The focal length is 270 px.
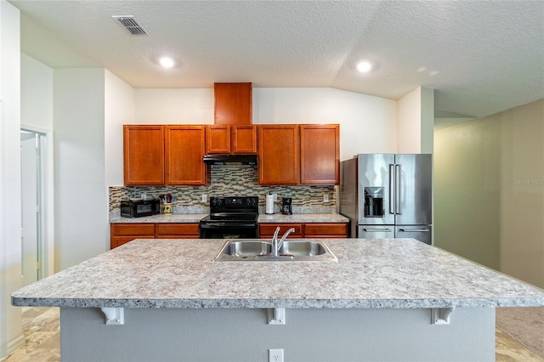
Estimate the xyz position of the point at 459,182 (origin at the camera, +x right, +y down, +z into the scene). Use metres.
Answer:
(3.51, 0.02, 5.00)

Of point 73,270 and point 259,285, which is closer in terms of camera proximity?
point 259,285

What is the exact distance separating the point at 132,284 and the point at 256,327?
24.6 inches

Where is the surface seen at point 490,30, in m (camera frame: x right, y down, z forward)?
(1.80, -1.24, 2.21)

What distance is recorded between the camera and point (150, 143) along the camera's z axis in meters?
3.60

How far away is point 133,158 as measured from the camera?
3611mm

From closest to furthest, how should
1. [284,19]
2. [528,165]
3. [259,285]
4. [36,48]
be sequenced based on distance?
1. [259,285]
2. [284,19]
3. [36,48]
4. [528,165]

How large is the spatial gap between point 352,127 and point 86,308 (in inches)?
144

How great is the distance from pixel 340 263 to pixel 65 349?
1478mm

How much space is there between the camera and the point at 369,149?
157 inches

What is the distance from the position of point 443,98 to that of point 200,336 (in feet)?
13.6

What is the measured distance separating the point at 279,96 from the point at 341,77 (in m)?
0.92

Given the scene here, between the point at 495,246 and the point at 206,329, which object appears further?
the point at 495,246

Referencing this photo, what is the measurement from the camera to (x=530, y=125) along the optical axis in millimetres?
3645

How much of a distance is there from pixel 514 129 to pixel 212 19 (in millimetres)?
4385

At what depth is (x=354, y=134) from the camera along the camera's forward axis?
398 centimetres

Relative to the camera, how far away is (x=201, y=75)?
3.42m

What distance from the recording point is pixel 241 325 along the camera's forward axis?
1.33 metres

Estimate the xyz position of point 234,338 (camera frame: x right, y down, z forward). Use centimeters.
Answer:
(-19, 78, 133)

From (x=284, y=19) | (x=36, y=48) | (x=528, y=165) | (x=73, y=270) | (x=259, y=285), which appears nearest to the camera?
(x=259, y=285)

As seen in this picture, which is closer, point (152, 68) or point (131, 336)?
point (131, 336)

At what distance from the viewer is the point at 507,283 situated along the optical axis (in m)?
1.23

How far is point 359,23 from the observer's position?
228 centimetres
